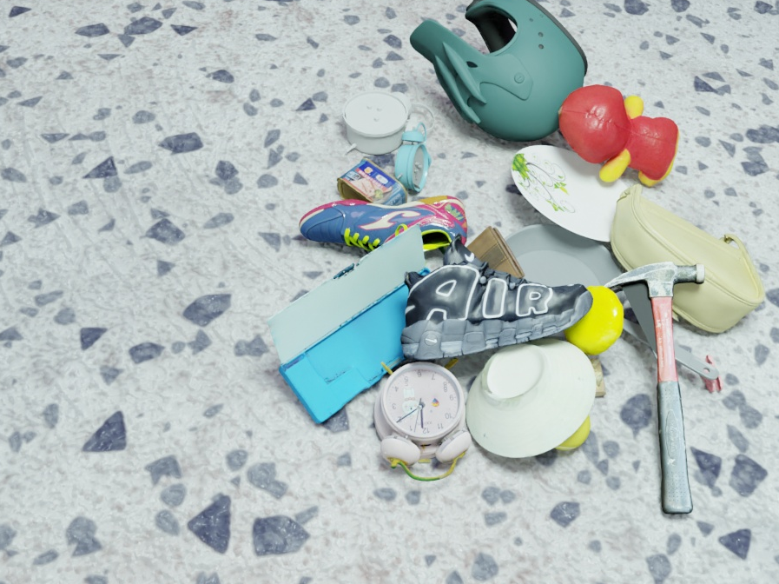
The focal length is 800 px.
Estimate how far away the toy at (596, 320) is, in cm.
105.1
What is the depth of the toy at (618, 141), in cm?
127.2
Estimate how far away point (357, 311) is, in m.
1.00
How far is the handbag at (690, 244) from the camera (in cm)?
117.0
